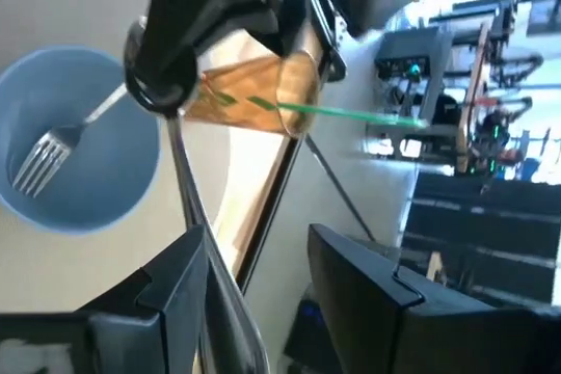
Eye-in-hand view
1. How far left/right, up/down and in/out from the fingertips is the blue bowl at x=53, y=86?
0.162 meters left, 0.035 meters up and 0.199 meters forward
2. Relative to my fingertips, how far to the side is the fork?
0.171 meters left
